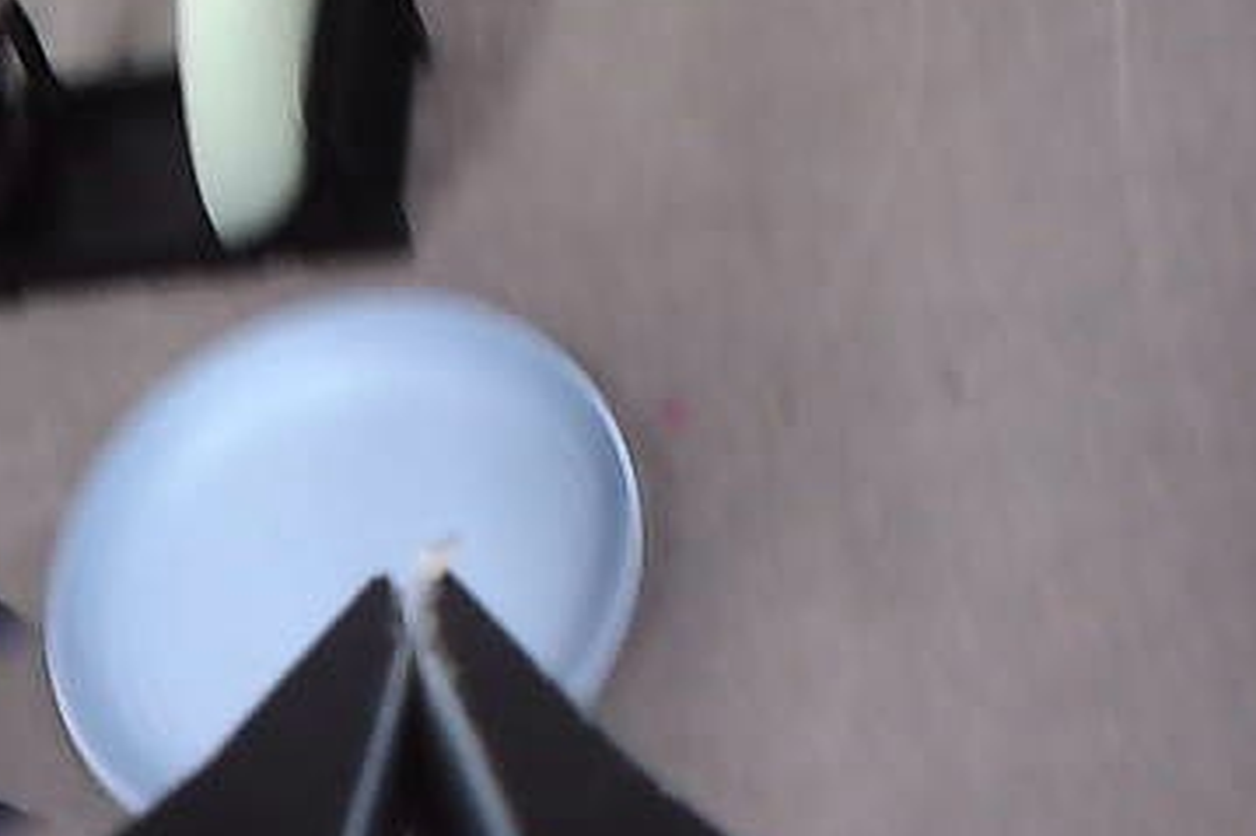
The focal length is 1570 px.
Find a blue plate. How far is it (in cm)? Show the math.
Location: (365, 435)
Edge pixels: (50, 598), (628, 457)
Span in the image = √((628 - 50)² + (598 - 457)²) = 595 px
Physical span ≈ 19.8 cm
Depth = focal length × physical span / span in the image = 1570 × 19.8 / 595 = 52.2 cm
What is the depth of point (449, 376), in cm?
54.7
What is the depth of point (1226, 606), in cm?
43.8
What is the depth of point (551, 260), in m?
0.58
